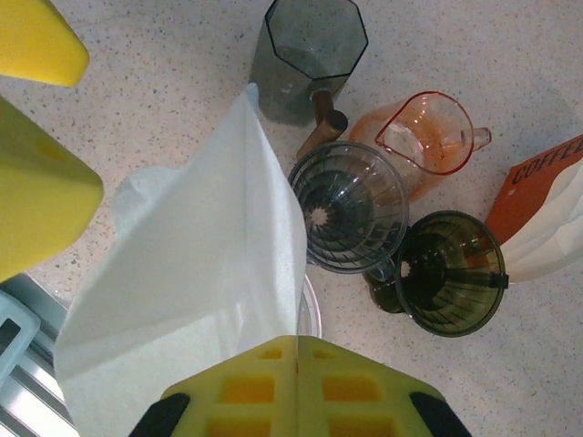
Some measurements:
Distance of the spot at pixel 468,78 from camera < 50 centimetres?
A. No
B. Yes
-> B
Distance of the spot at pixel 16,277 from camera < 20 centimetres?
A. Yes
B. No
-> B
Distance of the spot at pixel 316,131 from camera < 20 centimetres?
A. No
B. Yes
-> A
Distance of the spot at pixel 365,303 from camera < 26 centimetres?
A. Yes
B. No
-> B
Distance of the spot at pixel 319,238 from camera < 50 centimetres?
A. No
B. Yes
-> B
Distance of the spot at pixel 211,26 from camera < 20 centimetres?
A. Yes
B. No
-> B
